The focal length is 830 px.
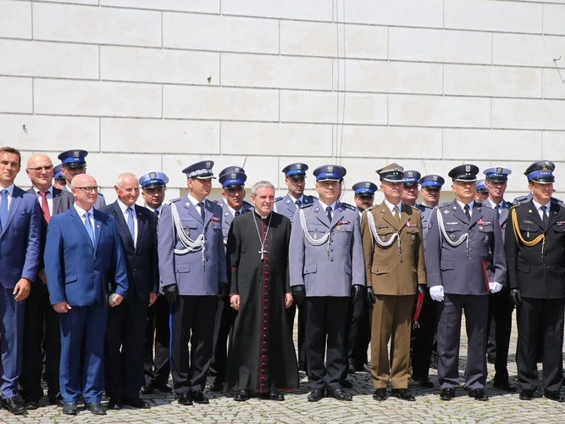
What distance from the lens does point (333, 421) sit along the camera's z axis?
6.43 meters

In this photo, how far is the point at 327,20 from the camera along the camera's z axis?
41.0ft

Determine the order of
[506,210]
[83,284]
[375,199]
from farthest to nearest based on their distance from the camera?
[375,199]
[506,210]
[83,284]

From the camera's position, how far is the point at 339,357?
739 centimetres

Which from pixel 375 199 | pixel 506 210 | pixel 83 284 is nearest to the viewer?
pixel 83 284

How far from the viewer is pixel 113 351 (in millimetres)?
6887

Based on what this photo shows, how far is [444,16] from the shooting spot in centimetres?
1300

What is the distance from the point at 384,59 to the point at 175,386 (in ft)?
23.9

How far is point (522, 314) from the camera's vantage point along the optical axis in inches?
299

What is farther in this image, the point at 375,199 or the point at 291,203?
the point at 375,199

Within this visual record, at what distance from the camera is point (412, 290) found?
7.41 metres

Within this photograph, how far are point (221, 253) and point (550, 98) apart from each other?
26.3 ft

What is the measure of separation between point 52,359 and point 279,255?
2.14 metres

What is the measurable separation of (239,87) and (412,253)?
559 cm

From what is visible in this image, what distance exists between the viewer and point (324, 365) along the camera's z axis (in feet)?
26.0

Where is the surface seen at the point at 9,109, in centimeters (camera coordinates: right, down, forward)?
(-378, -141, 1153)

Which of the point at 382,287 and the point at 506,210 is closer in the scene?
the point at 382,287

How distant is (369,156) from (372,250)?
541 centimetres

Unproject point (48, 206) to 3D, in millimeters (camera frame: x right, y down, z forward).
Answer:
(-2073, -49, 7383)

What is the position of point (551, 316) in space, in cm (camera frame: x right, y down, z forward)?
(243, 95, 755)

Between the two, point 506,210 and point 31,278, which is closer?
point 31,278

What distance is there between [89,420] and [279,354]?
184 cm

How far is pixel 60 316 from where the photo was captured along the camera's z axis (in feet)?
21.9
